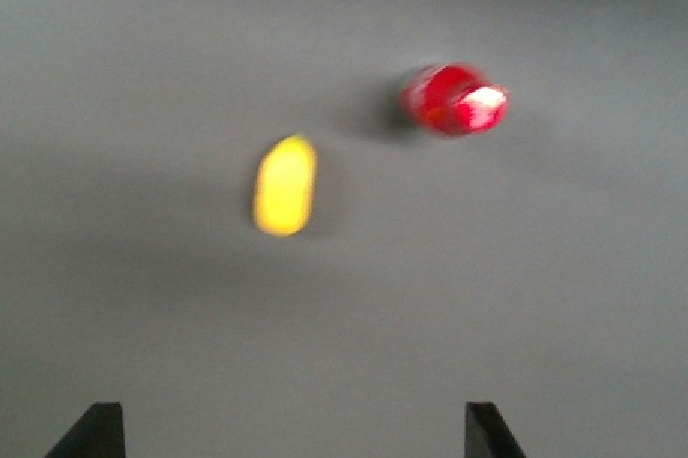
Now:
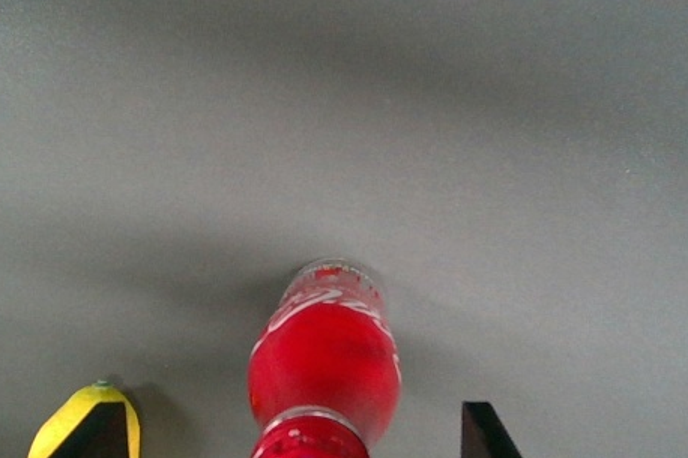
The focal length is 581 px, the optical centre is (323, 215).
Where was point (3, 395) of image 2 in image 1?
[215, 155]
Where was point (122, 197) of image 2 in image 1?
[290, 34]
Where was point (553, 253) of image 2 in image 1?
[543, 75]
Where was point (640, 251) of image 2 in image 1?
[593, 75]
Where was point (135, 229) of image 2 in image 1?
[298, 54]
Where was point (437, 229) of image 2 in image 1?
[477, 58]
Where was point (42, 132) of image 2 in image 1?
out of view
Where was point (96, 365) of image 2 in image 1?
[272, 137]
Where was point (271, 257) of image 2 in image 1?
[379, 73]
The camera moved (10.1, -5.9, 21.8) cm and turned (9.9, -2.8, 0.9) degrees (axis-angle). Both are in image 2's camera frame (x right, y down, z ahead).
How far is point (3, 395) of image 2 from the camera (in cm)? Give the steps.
In image 1: (215, 155)
Lens distortion: small
With the camera's turn undone = (215, 155) rotated by (-9.9, 2.8, -0.9) degrees = (244, 257)
Disparity in x = 244 - 3 = 241 px
Pixels from centre = 244 - 323 = -79 px
Depth = (focal length * move right - pixels from centre * move ahead) / disparity = (581 * 10.1 - (-79) * 21.8) / 241 = (5868.1 - (-1722.2)) / 241 = 7590.3 / 241 = 31.5 cm
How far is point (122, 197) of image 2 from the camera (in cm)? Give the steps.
In image 1: (290, 34)
Lens distortion: small
With the camera's turn undone = (290, 34) rotated by (-9.9, 2.8, -0.9) degrees = (317, 140)
Disparity in x = 317 - 122 = 195 px
Pixels from centre = 317 - 323 = -6 px
Depth = (focal length * move right - pixels from centre * move ahead) / disparity = (581 * 10.1 - (-6) * 21.8) / 195 = (5868.1 - (-130.8)) / 195 = 5998.9 / 195 = 30.8 cm
